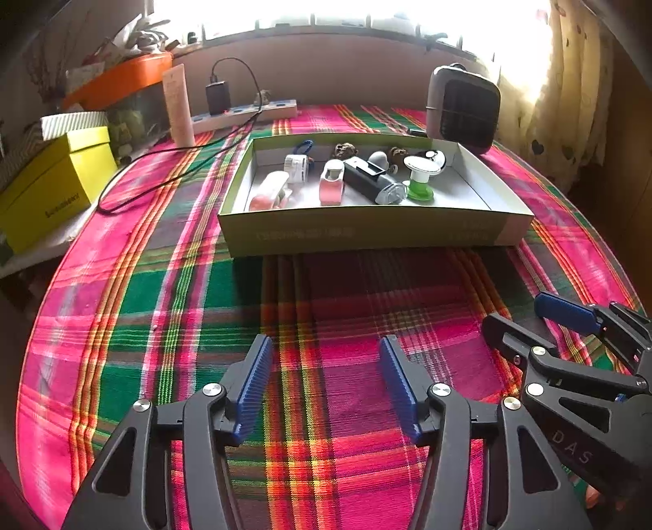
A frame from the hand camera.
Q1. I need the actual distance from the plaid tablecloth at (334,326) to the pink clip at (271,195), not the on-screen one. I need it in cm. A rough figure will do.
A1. About 10 cm.

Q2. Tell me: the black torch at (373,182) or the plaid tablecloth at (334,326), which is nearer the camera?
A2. The plaid tablecloth.

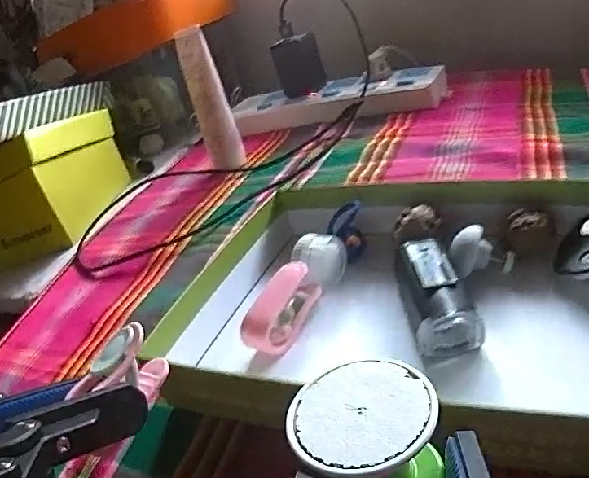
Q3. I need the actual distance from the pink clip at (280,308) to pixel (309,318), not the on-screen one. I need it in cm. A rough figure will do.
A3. About 3 cm.

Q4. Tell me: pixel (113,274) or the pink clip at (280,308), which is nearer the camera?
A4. The pink clip at (280,308).

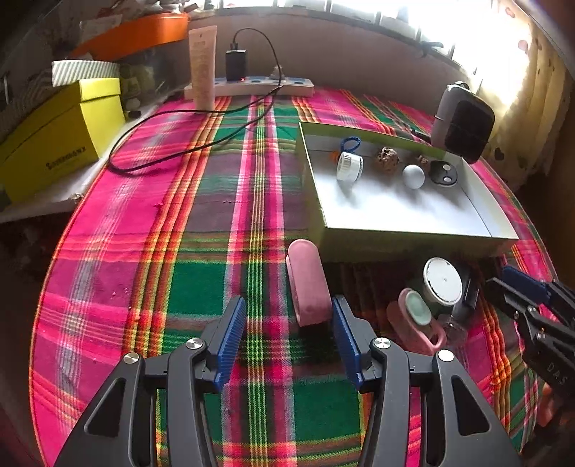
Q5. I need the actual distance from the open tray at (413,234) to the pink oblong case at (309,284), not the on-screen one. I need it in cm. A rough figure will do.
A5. About 7 cm.

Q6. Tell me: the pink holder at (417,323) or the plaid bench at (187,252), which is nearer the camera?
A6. The pink holder.

